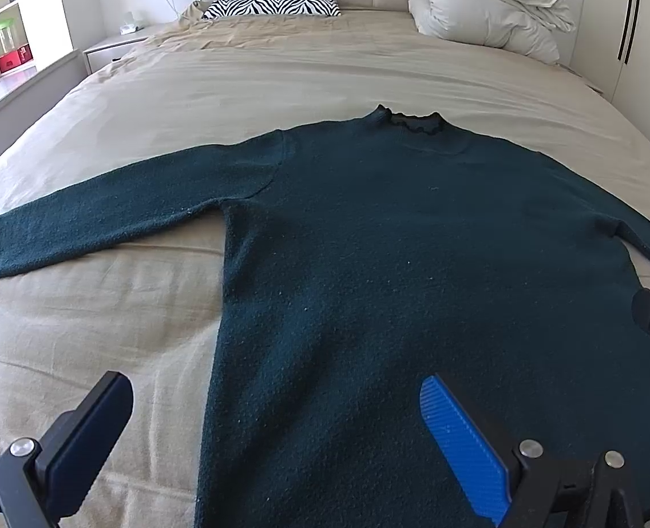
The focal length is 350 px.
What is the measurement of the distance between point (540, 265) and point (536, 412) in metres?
0.157

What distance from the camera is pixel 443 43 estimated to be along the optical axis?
3.350 feet

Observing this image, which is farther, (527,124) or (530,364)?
(527,124)

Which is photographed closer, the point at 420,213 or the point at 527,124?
the point at 420,213

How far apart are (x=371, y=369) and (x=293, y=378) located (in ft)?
0.176

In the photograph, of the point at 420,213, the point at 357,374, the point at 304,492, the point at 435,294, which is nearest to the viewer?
the point at 304,492

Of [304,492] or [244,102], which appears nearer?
[304,492]

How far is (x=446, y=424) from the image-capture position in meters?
0.095

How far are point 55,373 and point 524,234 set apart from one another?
45.9cm

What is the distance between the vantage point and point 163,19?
164.1cm

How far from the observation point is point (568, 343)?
0.250 m

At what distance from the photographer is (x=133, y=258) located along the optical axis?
28.6 centimetres

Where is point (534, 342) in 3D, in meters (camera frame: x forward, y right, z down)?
(0.251, 0.178, 0.063)

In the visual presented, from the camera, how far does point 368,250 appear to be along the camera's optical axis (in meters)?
0.312

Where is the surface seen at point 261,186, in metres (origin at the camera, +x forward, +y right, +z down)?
(0.358, -0.065, -0.081)

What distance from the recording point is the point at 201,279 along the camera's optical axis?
11.11 inches

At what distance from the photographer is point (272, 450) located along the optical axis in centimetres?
19.3

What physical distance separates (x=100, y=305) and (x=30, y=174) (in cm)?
34.3

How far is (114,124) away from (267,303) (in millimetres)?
459

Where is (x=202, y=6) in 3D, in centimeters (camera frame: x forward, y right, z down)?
(137.4, -57.4, -134.1)

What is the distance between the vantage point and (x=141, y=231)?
0.303 m

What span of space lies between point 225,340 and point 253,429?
7.1 centimetres

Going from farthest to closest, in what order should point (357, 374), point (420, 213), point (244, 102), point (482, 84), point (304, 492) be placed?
point (482, 84) → point (244, 102) → point (420, 213) → point (357, 374) → point (304, 492)
